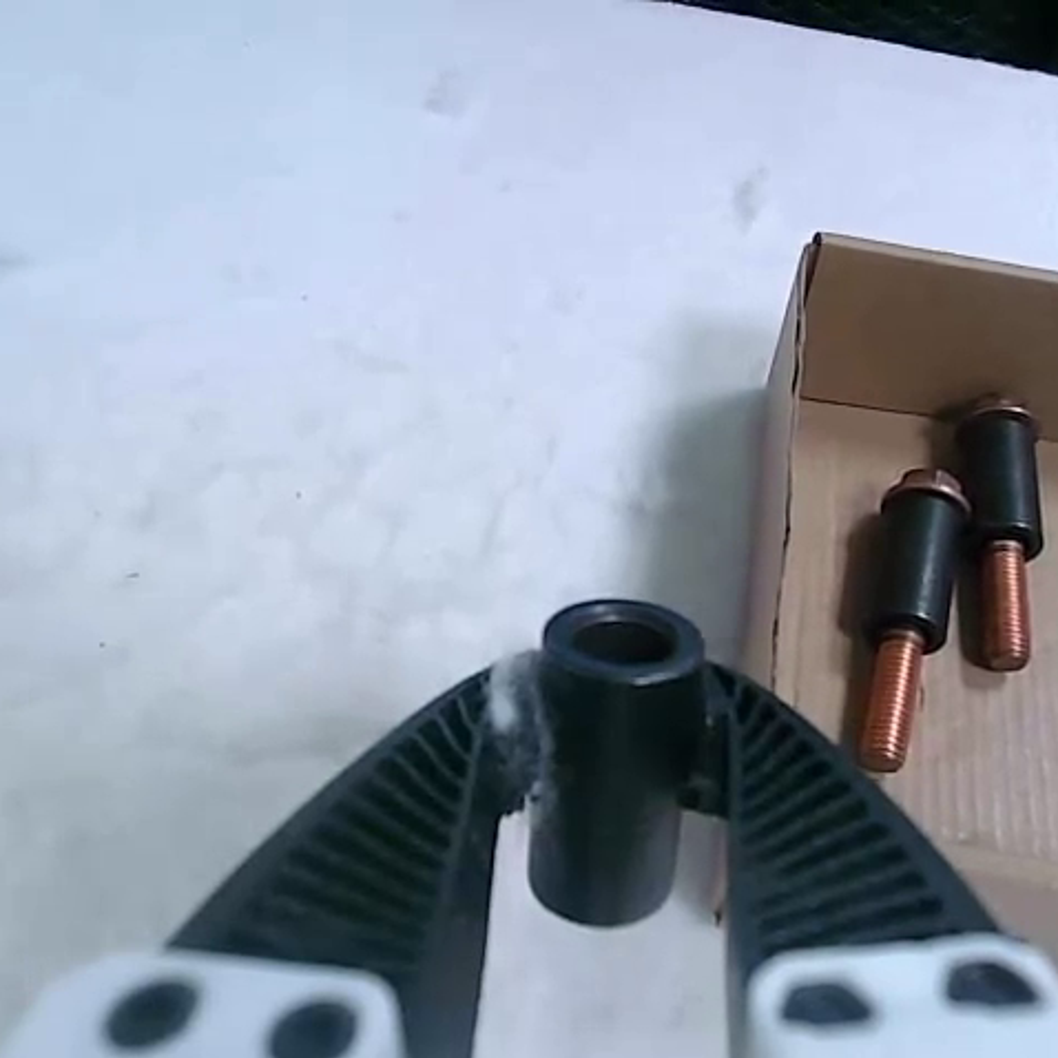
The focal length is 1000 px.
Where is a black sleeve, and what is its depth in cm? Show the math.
Position in the image: (612, 762)
Endpoints: (607, 927), (628, 600)
Apparent size = sqrt((628 - 607)^2 + (927 - 600)^2) = 328 px
Real size: about 4.2 cm
Distance = focal length * real size / apparent size = 1000 * 4.2 / 328 = 12.8 cm
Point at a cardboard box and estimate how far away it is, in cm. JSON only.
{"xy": [1030, 330], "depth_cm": 23.9}
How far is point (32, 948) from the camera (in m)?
0.179
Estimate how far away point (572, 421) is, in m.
0.274
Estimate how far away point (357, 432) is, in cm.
26.3
